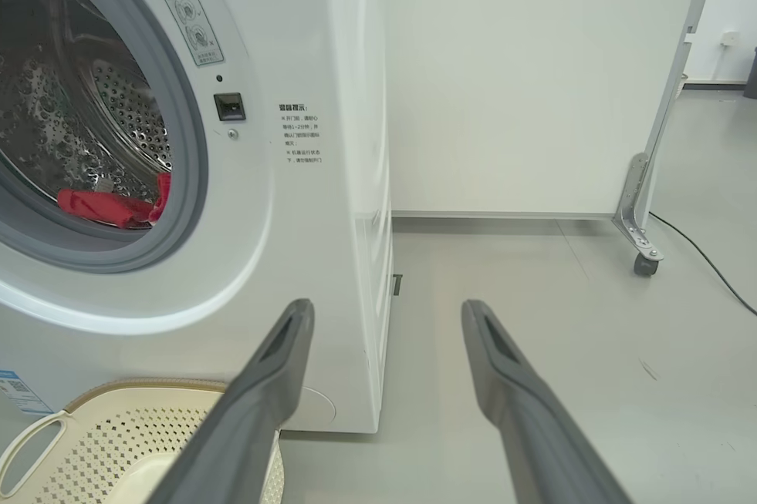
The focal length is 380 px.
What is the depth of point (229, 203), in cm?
35.9
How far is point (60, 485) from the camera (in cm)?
44.5
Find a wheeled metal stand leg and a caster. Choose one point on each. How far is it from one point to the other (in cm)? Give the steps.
Wheeled metal stand leg: pixel (624, 220), depth ≈ 92.7 cm
Caster: pixel (645, 266), depth ≈ 82.8 cm
Gap in the image plane ≈ 12.8 cm
Depth gap = 92.7 - 82.8 = 9.9 cm
Distance = √(gap in the image plane² + depth gap²) = √(12.8² + 9.9²) = 16.2 cm
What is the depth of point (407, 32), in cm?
75.7
